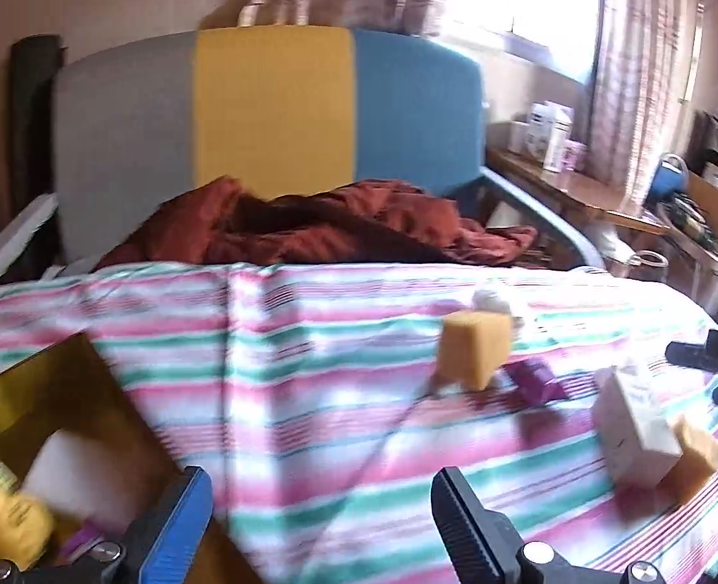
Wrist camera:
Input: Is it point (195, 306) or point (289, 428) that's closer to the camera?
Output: point (289, 428)
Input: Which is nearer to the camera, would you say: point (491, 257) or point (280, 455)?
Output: point (280, 455)
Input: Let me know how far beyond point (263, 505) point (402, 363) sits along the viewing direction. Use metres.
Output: 0.130
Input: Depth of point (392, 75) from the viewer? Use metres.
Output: 0.919
